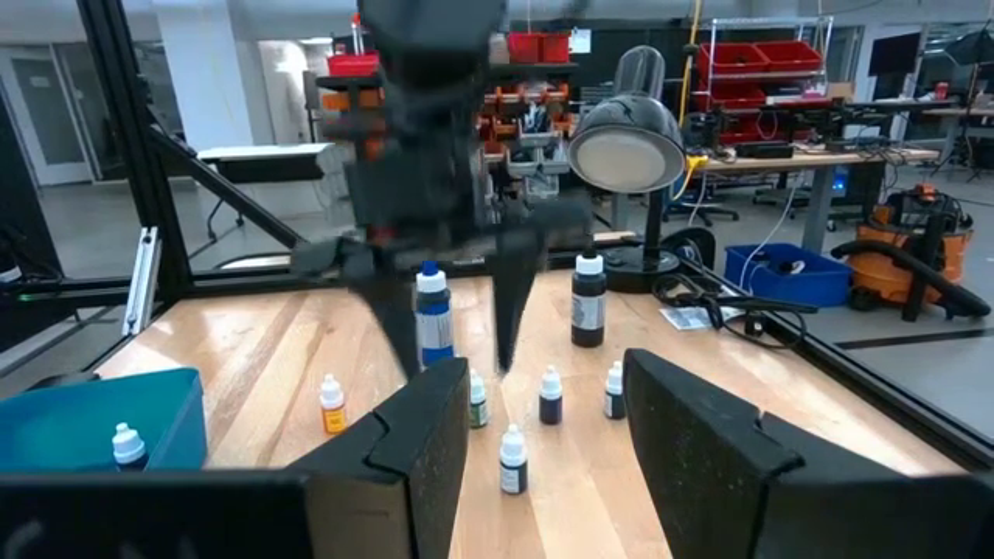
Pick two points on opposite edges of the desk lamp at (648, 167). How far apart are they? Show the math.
True span ~ 10.6 cm
Edges: (589, 181), (683, 159)
Span in pixels = sqrt((683 - 589)**2 + (181 - 159)**2) = 97 px
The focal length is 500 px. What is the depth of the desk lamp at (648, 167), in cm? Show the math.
Depth = focal length * true span / span in pixels = 500 * 10.6 / 97 = 54.6 cm
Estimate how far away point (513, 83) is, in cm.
227.0
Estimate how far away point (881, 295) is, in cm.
233.3
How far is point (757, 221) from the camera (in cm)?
344.9
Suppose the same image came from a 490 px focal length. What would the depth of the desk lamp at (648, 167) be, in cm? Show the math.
Depth = focal length * true span / span in pixels = 490 * 10.6 / 97 = 53.5 cm
